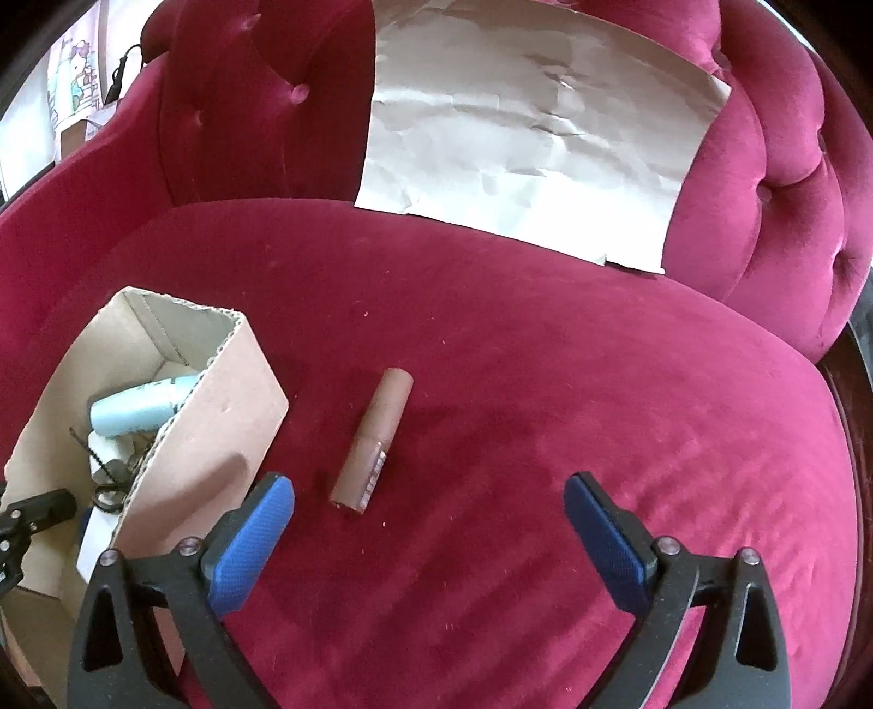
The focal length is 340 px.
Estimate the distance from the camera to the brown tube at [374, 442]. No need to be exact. 15 cm
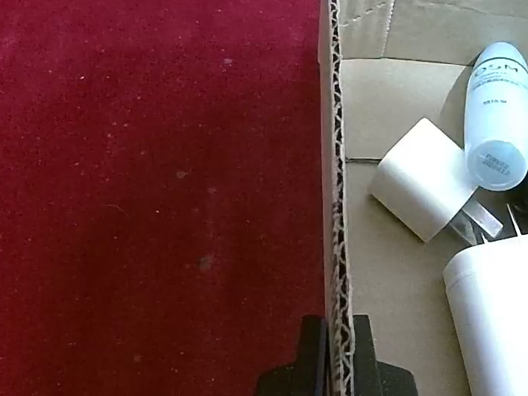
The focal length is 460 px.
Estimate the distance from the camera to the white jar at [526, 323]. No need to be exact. 12 cm
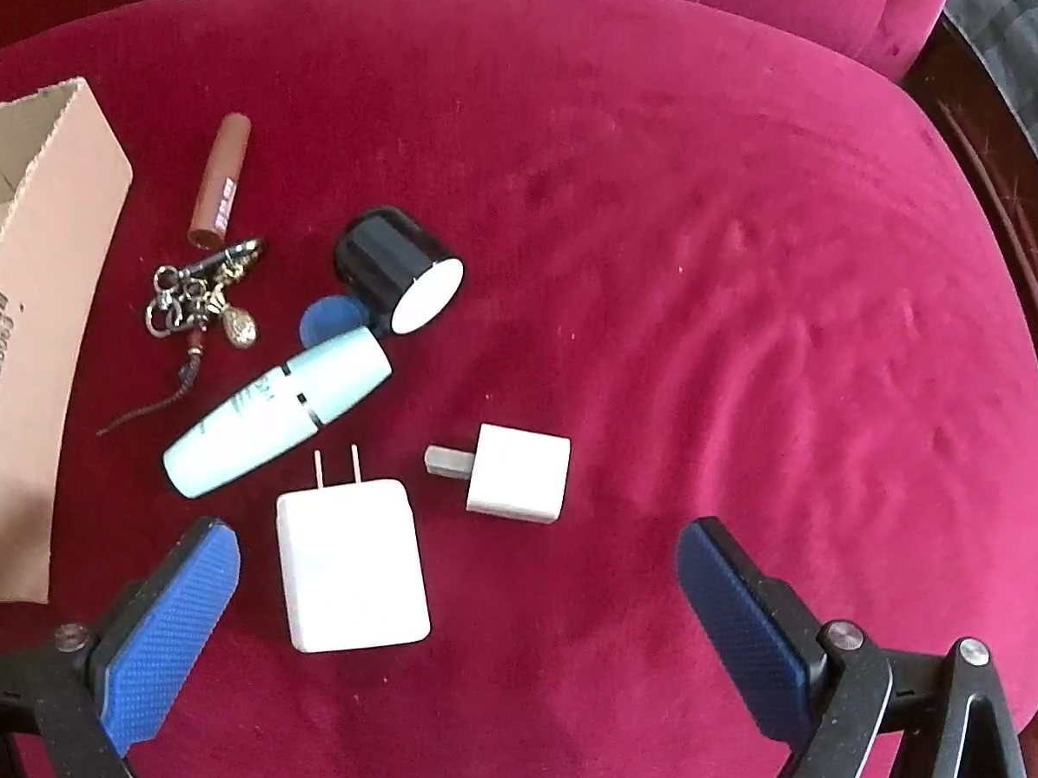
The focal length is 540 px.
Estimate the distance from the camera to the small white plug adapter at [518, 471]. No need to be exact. 16 cm
